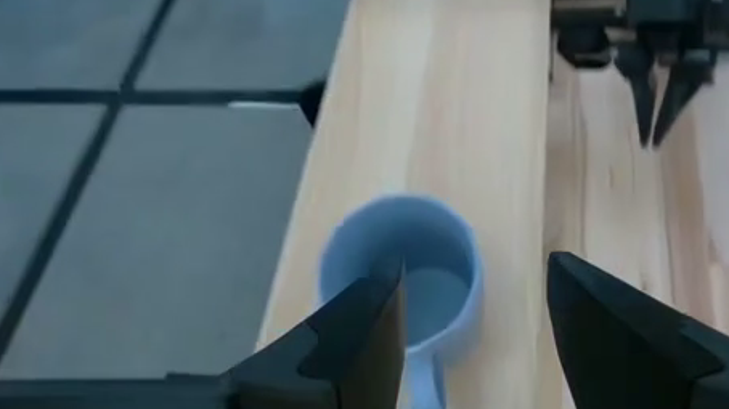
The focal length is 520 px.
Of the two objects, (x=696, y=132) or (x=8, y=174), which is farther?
(x=8, y=174)

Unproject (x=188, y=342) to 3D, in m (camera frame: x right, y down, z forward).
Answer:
(-0.493, 0.391, 1.554)

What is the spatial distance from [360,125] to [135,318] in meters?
1.43

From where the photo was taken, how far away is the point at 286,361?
0.213ft

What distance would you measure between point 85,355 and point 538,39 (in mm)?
1638

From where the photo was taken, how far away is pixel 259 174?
175.0 centimetres

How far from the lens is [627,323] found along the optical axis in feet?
0.23

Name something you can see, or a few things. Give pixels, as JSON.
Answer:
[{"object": "mug", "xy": [410, 273]}]

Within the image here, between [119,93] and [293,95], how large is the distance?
0.75 m

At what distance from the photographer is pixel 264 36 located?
2.05m

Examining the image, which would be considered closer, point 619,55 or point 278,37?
point 619,55

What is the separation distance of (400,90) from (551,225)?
207 mm

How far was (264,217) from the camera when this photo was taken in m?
1.67

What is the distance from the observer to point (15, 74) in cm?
238.0

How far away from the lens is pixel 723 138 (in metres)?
0.50

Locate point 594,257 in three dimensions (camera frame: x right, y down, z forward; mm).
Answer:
(224, 52, 485)

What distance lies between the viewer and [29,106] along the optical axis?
2.25 m
